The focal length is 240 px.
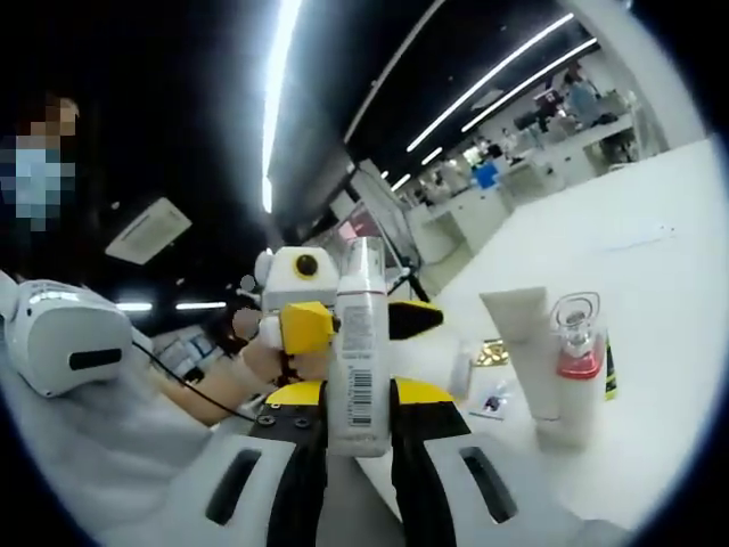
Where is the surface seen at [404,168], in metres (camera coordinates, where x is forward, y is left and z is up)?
(4.950, -0.991, 2.369)

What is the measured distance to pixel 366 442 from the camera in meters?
0.08

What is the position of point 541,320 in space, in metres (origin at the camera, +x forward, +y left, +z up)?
(0.131, -0.126, -0.032)

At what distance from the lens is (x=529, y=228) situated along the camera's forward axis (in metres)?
0.69

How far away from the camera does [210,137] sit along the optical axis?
182.1 centimetres

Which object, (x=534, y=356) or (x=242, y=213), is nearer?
(x=534, y=356)

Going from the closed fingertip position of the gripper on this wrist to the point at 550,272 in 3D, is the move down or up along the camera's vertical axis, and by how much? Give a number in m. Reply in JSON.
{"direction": "up", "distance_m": 0.059}

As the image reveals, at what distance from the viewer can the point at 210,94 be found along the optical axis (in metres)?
1.38

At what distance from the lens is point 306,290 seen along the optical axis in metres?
0.22

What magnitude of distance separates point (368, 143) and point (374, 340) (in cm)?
496.1

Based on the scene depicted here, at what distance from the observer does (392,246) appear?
2.328 ft

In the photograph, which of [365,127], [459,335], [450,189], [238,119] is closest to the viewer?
[459,335]

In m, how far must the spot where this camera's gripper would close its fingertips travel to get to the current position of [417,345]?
0.45

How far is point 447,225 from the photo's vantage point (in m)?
3.44

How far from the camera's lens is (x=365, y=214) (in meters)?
0.71

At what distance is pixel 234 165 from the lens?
2.36 meters

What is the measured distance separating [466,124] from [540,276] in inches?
212.65

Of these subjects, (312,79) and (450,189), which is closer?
(312,79)

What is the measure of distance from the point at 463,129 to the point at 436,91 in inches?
55.57

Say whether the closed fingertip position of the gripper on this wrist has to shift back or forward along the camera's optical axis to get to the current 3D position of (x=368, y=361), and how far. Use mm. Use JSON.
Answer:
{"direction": "back", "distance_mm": 26}

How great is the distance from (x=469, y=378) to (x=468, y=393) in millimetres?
30

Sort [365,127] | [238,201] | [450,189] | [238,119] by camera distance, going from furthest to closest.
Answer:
[450,189]
[365,127]
[238,201]
[238,119]

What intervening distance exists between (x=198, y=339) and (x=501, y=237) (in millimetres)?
5782

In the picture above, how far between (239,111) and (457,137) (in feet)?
14.91

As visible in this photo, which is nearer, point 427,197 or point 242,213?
point 242,213

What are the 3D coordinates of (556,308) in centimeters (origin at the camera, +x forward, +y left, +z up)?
(12.3, -13.3, -2.3)

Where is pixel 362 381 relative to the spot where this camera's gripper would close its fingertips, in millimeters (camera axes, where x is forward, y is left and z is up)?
(-30, 10, 9)
